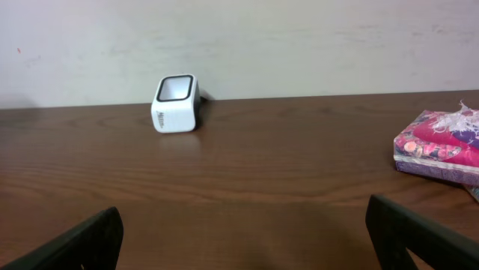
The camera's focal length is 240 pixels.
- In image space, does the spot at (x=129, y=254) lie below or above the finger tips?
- below
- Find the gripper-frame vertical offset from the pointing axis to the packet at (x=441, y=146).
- down 64 millimetres
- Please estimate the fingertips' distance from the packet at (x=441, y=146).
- 317 millimetres
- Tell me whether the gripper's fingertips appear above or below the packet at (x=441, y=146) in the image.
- below
